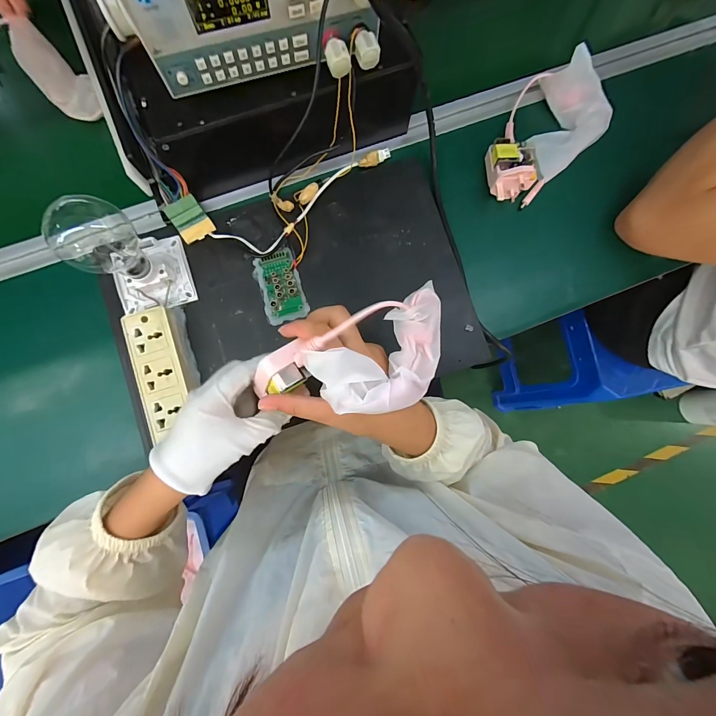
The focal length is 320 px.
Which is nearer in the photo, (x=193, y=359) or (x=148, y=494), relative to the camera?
(x=148, y=494)

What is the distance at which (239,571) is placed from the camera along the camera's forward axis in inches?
11.64

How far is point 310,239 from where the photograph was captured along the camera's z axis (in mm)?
408

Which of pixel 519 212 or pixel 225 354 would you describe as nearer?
pixel 225 354

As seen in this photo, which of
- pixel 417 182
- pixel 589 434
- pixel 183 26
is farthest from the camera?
pixel 589 434

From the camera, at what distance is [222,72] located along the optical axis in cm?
30.1

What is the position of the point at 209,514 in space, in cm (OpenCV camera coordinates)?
(-29.6, 31.0, 62.6)

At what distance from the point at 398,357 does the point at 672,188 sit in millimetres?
423

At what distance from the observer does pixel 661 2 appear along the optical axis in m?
0.548

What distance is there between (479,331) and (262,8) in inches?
14.99

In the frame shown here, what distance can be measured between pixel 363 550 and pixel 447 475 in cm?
11.2

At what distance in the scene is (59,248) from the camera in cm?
27.5

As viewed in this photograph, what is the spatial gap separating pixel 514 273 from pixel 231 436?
41.5 cm

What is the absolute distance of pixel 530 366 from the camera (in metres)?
1.231

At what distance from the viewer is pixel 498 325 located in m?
0.431

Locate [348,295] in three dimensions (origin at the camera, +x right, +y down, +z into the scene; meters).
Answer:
(-0.012, -0.082, 0.415)

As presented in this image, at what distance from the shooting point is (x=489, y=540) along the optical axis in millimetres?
241

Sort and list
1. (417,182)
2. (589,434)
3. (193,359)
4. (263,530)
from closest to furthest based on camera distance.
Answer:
1. (263,530)
2. (193,359)
3. (417,182)
4. (589,434)

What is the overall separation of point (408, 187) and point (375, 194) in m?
0.046

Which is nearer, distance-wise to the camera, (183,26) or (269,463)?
(183,26)

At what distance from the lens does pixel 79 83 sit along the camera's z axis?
1.297 ft

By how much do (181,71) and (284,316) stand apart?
9.72 inches

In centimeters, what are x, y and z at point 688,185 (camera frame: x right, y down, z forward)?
(39.1, -20.4, 37.3)
